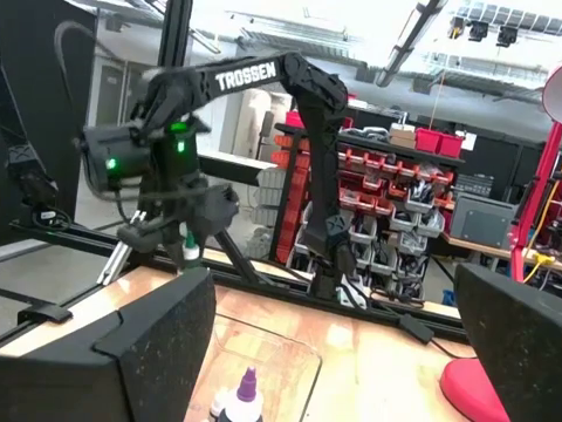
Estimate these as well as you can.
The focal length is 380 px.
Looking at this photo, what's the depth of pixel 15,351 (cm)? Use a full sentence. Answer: From where the picture was taken, pixel 15,351 is about 43.9 cm away.
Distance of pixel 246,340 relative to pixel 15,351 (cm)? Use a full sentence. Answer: Between pixel 15,351 and pixel 246,340, the distance is 27.5 cm.
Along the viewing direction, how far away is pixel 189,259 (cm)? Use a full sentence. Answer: The distance from the camera to pixel 189,259 is 52.9 cm.
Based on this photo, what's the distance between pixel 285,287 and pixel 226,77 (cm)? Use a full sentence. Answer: Taking depth into account, pixel 285,287 and pixel 226,77 are 38.6 cm apart.
